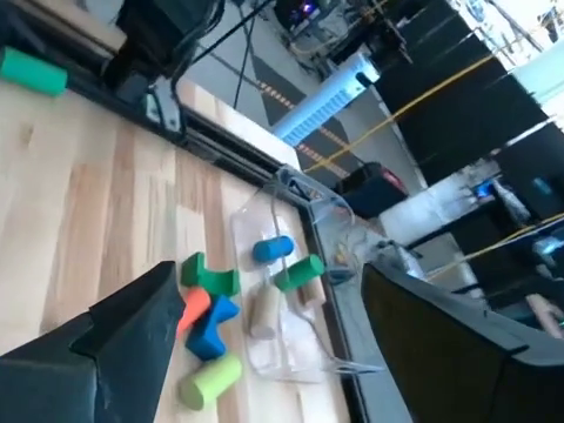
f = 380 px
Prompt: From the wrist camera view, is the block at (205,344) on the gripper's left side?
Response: Yes.

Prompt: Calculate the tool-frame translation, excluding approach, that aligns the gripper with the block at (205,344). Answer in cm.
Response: Left by 4.7 centimetres / down by 19.6 centimetres.

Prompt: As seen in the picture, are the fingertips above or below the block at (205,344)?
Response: Above.

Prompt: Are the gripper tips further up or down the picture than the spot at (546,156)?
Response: Down.

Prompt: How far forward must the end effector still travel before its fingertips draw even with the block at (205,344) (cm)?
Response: 20.7 centimetres.

